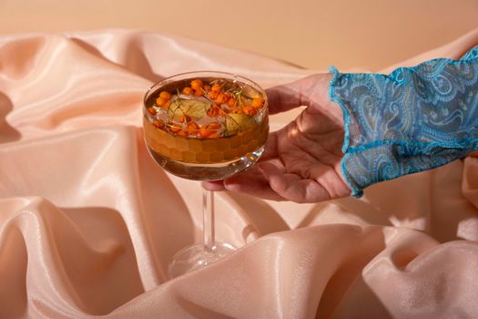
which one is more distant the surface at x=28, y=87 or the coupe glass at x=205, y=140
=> surface at x=28, y=87
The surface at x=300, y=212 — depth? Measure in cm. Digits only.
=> 88.6
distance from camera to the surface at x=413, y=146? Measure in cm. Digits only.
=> 81.8
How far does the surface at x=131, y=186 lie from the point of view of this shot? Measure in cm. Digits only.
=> 85.9
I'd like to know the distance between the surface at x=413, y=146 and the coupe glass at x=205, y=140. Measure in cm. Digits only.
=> 20.3
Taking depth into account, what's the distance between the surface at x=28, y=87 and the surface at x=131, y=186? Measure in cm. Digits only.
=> 23.3
